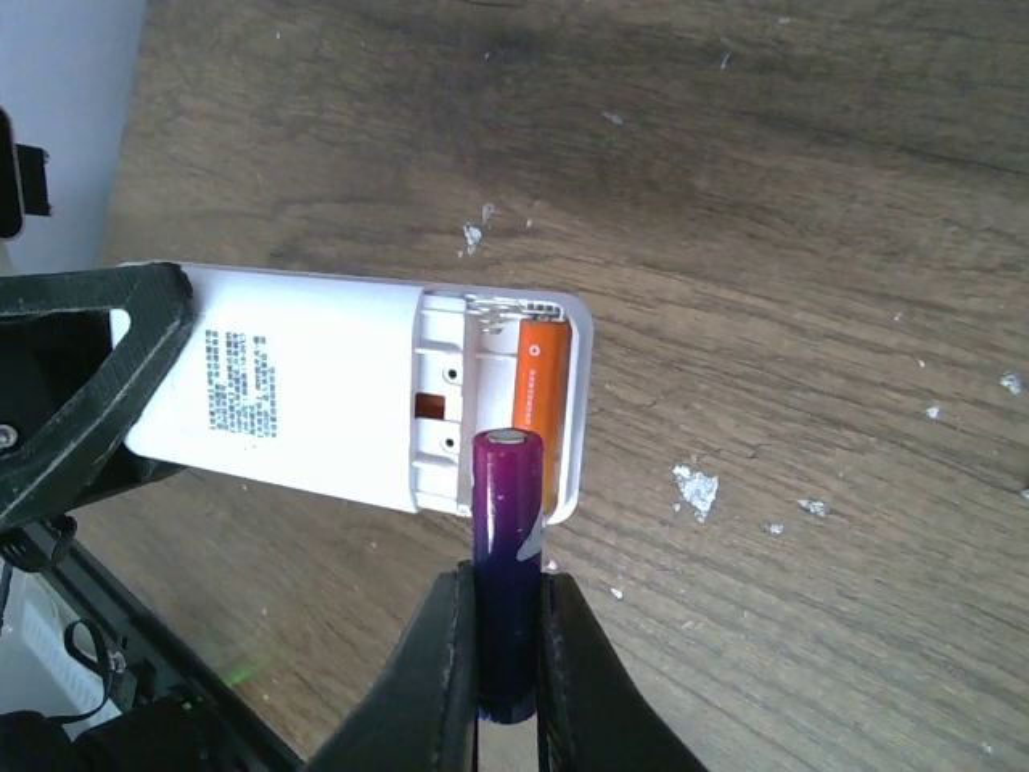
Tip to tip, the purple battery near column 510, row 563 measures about 4.2 centimeters.
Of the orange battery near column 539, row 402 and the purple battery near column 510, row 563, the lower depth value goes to the purple battery.
